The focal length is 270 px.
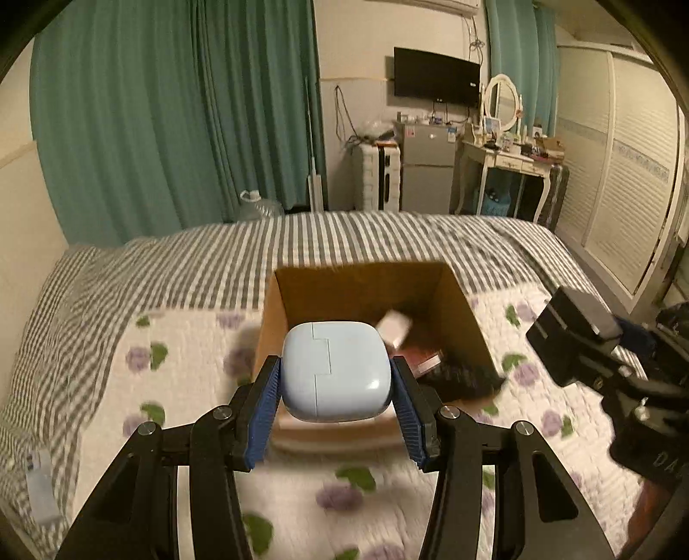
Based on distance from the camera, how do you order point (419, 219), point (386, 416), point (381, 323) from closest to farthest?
1. point (386, 416)
2. point (381, 323)
3. point (419, 219)

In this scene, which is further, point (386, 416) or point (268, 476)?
point (268, 476)

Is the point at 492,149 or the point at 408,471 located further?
the point at 492,149

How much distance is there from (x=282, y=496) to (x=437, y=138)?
1.966 meters

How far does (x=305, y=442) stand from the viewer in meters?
0.205

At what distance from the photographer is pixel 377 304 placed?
1.169ft

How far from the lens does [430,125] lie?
1.451 m

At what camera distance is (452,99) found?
1511 mm

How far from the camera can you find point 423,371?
0.875 feet

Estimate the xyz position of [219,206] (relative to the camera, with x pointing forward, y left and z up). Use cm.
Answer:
(200.1, 96.9, 74.7)

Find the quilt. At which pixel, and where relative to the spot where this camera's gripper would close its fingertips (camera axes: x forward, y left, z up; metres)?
(184,370), offset (0.173, 0.199, -0.066)

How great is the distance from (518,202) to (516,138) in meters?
0.651

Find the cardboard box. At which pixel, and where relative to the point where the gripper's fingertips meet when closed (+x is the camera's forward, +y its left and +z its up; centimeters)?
(466, 314), offset (13.2, -14.3, 1.3)

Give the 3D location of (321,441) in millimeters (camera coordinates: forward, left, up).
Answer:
(204, 11, -127)

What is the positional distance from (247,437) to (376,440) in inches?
7.10

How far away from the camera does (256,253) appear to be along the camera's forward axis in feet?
1.539

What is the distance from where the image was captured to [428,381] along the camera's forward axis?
0.253 meters

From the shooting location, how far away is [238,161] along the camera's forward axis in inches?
76.06

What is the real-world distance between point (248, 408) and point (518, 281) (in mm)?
513
